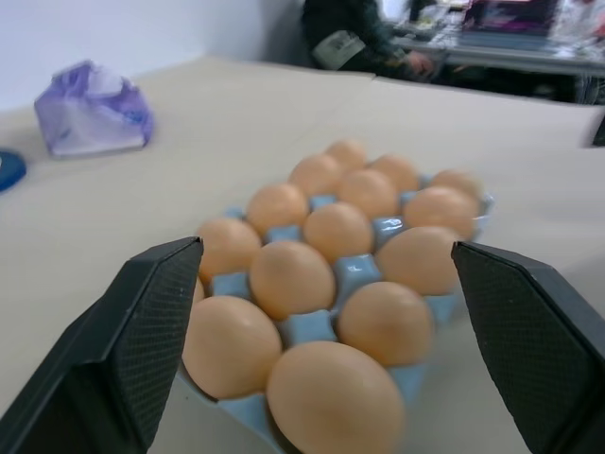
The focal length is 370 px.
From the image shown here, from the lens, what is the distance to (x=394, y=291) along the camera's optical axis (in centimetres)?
16.9

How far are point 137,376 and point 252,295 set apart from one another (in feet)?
0.403

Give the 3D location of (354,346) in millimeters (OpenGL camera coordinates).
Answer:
(23, -51, -161)

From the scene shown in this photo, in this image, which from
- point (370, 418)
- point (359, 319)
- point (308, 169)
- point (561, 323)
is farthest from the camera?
point (308, 169)

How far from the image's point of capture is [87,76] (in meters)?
0.395

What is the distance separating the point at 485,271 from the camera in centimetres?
8.6

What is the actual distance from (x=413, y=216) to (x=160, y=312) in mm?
187

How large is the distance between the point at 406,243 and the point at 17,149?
426mm

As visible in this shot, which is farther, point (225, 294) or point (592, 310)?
point (225, 294)

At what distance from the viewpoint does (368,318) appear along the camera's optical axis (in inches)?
6.36

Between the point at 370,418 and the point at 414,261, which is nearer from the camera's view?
the point at 370,418

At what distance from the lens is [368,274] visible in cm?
19.4

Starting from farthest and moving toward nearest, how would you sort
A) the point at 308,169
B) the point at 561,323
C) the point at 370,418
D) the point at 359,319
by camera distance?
the point at 308,169, the point at 359,319, the point at 370,418, the point at 561,323

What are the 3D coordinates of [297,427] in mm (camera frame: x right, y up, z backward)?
(-1, -68, -126)

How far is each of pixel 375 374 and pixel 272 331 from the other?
0.153 feet

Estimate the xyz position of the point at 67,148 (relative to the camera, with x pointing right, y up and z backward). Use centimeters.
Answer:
(-24.8, 8.5, -38.9)

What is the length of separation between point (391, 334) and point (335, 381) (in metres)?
0.038

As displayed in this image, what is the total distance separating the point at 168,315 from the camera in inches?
3.01

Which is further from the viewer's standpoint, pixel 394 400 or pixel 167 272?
pixel 394 400

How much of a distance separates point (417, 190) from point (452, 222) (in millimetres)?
61

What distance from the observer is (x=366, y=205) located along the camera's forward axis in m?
0.245

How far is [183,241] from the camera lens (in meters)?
0.094

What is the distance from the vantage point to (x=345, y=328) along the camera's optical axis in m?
0.166
